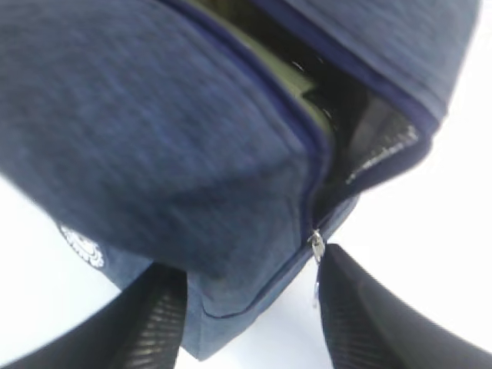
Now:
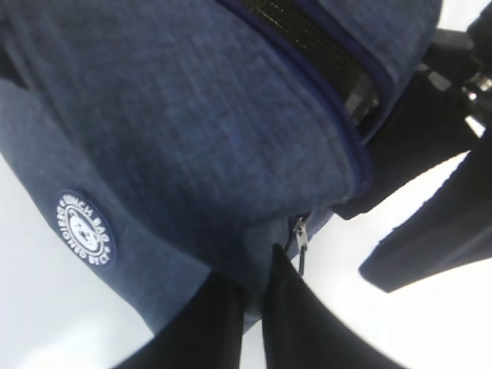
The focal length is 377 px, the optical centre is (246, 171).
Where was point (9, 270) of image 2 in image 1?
[8, 263]
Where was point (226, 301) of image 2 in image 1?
on the gripper
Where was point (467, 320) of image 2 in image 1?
out of view
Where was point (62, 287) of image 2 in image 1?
[62, 283]
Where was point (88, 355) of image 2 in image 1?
hidden
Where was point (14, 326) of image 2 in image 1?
[9, 322]
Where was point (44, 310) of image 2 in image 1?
[42, 307]
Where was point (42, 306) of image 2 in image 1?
[40, 303]
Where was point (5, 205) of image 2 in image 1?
[9, 195]
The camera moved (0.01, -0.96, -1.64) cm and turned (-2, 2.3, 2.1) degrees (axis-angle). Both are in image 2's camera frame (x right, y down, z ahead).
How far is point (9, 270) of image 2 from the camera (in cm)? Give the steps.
Match in image 1: (8, 263)
Lens distortion: small
Corrected for the turn = (8, 263) rotated by (2, -2.3, -2.1) degrees = (-8, 260)
Shift in x = -8 - 9 = -17 px
Pixels from centre = -8 - 246 = -254 px
Depth = (focal length · move right - pixels from centre · move ahead) / shift = (377 · 0.01 - (-254) · (-1.64)) / (-17) = (3.77 - 416.56) / (-17) = -412.79 / (-17) = 24.3 cm
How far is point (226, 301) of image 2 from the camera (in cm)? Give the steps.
Match in image 1: it moves with the camera, so can't triangulate
Estimated depth ≈ 8.4 cm
